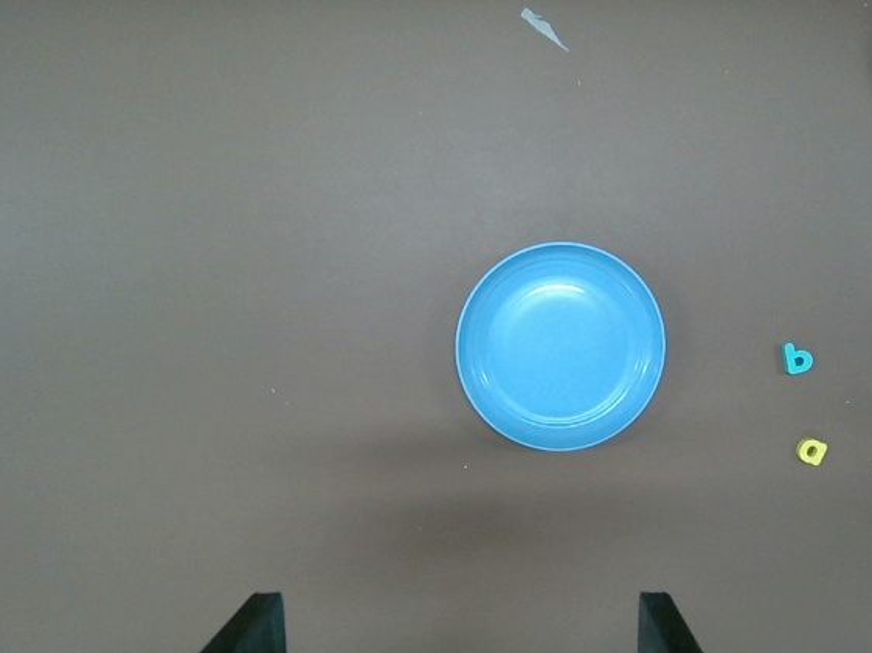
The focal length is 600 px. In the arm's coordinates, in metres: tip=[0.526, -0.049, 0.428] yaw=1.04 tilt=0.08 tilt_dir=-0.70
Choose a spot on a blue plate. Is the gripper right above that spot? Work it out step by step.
Blue plate: at (560, 340)
Going straight down, the gripper lands at: (496, 368)
Gap right in the picture ~ 0.061 m
Gap up in the picture ~ 0.026 m
Picture right, in the arm's axes = (cos(yaw), sin(yaw)) = (cos(1.04), sin(1.04)) = (0.506, 0.862)
Picture up, in the arm's axes = (-sin(yaw), cos(yaw)) = (-0.862, 0.506)
Move = gap right * picture right + gap up * picture up = 0.061 * (0.506, 0.862) + 0.026 * (-0.862, 0.506) = (0.008, 0.066) m
Target = tip + move = (0.526, -0.049) + (0.008, 0.066) = (0.534, 0.017) m
Distance to move = sqrt(0.008**2 + 0.066**2) = 0.066 m
Lined up (within 0.02 m)? 0.066 >= 0.02, so no
